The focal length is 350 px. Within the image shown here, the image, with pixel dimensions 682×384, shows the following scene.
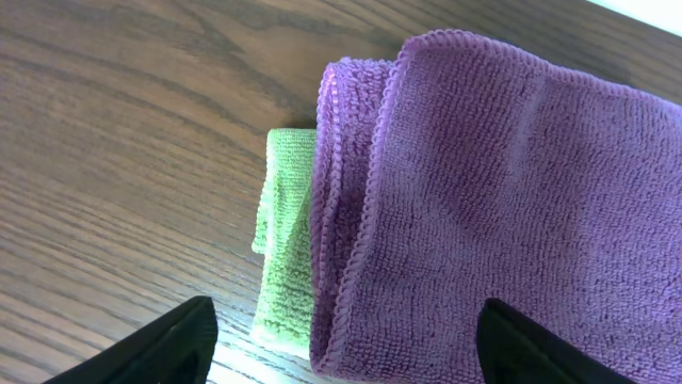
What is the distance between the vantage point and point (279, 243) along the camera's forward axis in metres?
0.158

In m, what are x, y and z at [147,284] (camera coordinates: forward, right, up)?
(0.178, -0.102, -0.048)

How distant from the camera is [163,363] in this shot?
70mm

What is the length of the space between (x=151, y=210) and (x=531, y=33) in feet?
0.761

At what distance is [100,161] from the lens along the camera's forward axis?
184mm

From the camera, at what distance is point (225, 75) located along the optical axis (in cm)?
19.0

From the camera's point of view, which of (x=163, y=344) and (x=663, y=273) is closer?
(x=163, y=344)

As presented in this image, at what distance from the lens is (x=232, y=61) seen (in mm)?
190

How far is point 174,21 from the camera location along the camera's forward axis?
19.2cm

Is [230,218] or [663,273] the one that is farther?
[230,218]

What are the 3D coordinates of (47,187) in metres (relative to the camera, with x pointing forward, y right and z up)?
(0.182, -0.158, 0.003)

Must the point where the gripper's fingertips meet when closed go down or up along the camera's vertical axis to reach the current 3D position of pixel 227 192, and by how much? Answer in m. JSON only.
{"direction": "up", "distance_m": 0.034}

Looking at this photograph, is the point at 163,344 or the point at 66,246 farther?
the point at 66,246

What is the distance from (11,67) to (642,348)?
0.318m

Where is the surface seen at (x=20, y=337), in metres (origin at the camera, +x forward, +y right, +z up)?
(0.175, -0.164, -0.074)

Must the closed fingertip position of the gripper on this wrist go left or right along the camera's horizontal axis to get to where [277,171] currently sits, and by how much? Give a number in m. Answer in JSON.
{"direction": "left", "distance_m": 0.029}

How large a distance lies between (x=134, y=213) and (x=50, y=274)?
52mm

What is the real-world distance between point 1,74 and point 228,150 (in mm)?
132

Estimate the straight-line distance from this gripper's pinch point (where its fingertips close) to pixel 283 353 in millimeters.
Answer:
99

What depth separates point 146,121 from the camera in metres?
0.187

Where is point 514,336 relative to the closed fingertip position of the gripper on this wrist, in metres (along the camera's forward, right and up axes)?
(-0.021, 0.038, 0.003)

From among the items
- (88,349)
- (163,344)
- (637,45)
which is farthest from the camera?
(637,45)

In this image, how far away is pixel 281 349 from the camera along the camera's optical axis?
0.474 feet

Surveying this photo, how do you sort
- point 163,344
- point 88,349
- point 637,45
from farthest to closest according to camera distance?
point 637,45, point 88,349, point 163,344

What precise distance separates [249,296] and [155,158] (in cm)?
8.9

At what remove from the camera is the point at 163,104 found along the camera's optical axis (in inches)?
7.38

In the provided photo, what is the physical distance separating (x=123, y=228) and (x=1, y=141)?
8.2cm
